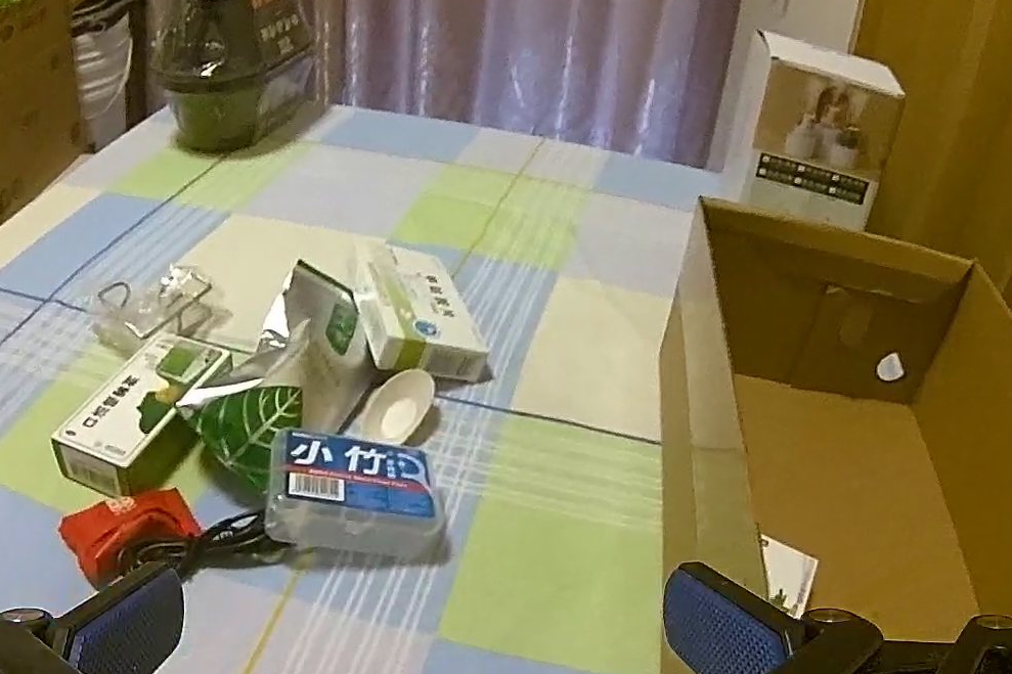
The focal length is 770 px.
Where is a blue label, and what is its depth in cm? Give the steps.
Position in the image: (324, 469)
Endpoints: (282, 462), (431, 486)
Size in the image = sqrt((431 - 282)^2 + (486 - 462)^2) = 151 px
Physical size ≈ 7.5 cm
Distance = focal length * physical size / size in the image = 770 * 7.5 / 151 = 38.2 cm
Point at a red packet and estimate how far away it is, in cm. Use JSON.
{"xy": [97, 534], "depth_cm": 35.7}
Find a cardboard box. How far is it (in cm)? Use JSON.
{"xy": [950, 492], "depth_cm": 41.2}
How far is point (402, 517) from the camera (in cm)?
36.4
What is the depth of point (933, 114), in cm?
65.6
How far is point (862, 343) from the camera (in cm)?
46.6
